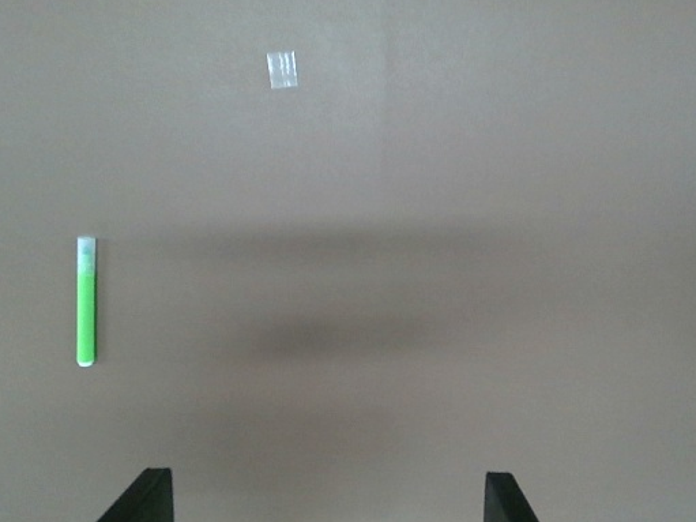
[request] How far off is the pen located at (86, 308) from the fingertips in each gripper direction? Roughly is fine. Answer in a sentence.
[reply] Shift 27 cm left, 0 cm up and 36 cm forward.
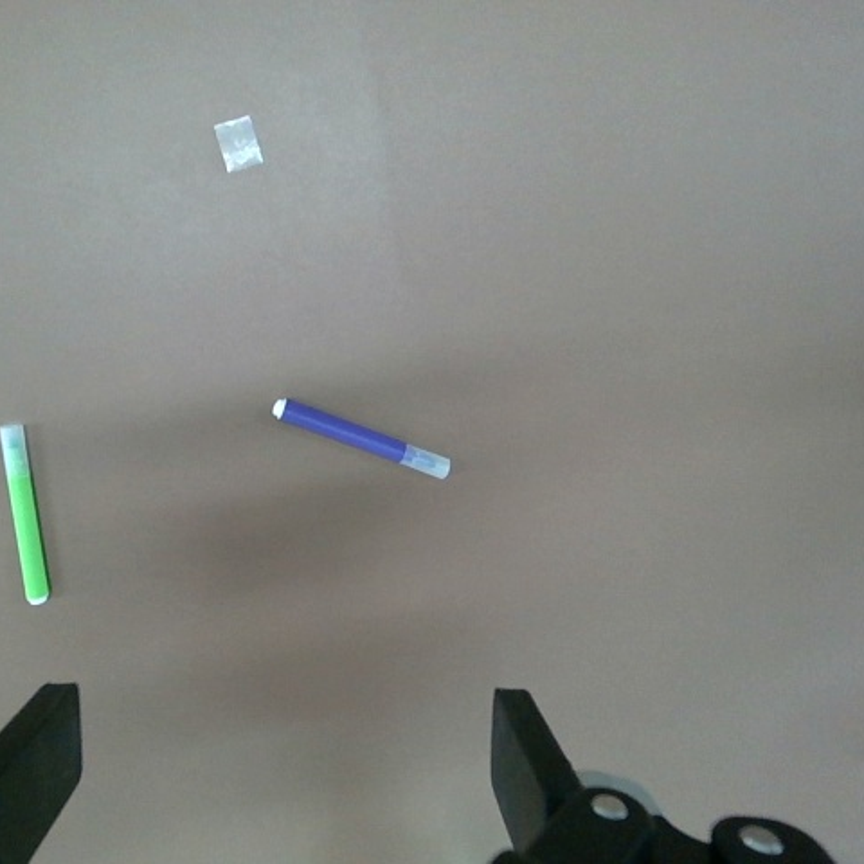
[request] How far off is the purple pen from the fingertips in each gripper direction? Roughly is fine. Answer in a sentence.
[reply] Shift 3 cm right, 3 cm up and 33 cm forward.
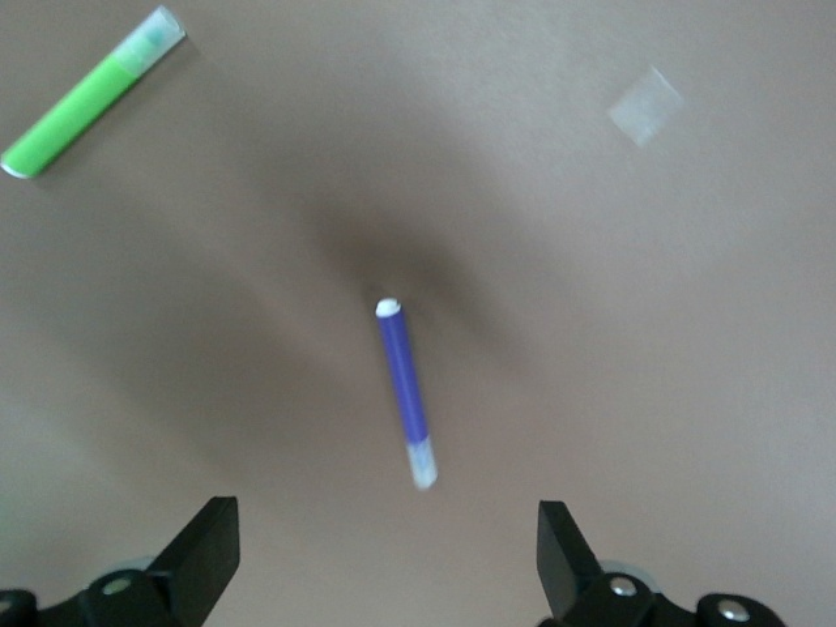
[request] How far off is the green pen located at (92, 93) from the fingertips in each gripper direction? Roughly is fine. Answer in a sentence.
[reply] Shift 15 cm left, 17 cm up and 10 cm forward.
